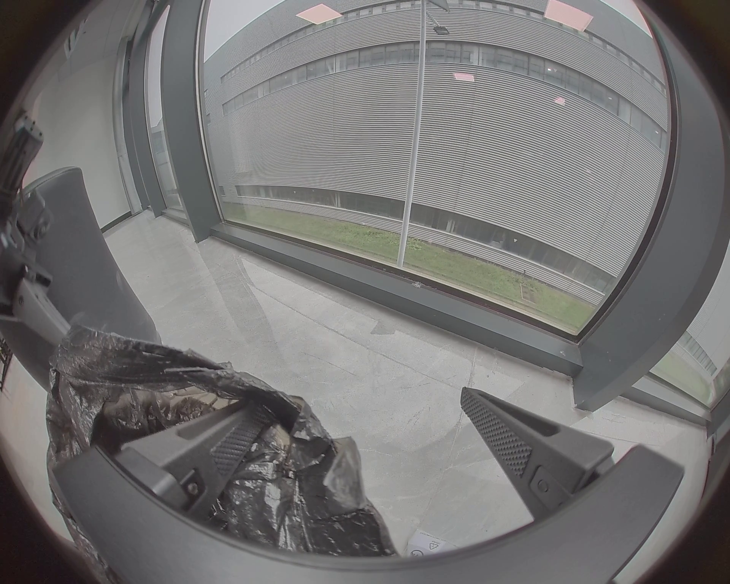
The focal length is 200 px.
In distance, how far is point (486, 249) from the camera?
0.36 meters

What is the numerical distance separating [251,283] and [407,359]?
469 mm

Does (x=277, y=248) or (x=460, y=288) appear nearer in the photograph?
(x=460, y=288)

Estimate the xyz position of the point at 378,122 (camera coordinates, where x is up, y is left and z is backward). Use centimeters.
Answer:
(34.9, -3.0, -32.7)

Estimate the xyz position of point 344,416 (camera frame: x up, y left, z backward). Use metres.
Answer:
(-0.193, 0.030, -0.283)

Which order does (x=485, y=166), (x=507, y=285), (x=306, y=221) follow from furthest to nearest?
(x=306, y=221) > (x=507, y=285) > (x=485, y=166)

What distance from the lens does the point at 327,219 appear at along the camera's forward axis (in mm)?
530

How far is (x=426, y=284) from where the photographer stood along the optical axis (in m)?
0.46

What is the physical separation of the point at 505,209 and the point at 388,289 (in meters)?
0.29

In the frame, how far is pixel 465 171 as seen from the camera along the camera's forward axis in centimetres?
30.6

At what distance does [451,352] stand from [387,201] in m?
0.35

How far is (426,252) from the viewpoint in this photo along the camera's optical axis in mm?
440

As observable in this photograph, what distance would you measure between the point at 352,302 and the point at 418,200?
275 mm

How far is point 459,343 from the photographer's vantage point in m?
0.39

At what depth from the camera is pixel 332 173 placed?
0.45 meters

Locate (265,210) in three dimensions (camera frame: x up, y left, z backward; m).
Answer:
(0.302, 0.354, -0.641)

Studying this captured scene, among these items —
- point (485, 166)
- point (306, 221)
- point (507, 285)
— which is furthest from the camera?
point (306, 221)

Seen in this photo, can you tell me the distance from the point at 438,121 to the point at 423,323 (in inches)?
16.11

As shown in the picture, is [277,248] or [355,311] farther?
[277,248]

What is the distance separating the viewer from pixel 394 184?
1.281 ft

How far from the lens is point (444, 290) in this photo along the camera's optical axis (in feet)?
1.45

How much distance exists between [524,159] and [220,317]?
0.72 m

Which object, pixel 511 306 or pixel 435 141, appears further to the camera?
pixel 511 306
